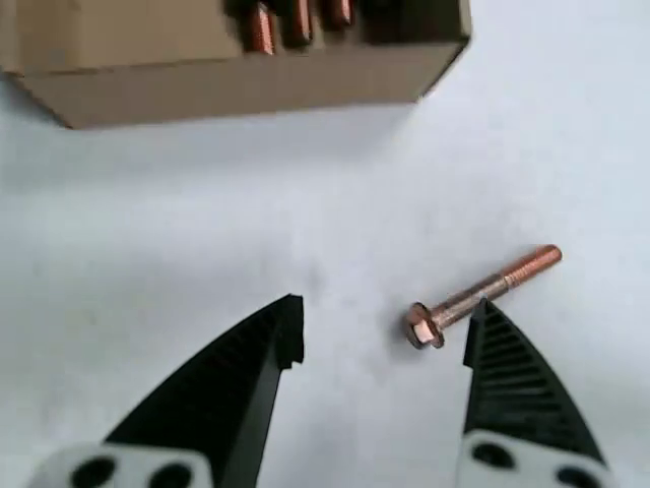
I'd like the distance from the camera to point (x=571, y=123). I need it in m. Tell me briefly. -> Maybe 0.21 m.
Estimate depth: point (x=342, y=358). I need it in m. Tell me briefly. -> It's roughly 0.19 m from the lens.
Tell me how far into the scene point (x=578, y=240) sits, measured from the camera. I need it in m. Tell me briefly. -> Its depth is about 0.20 m.
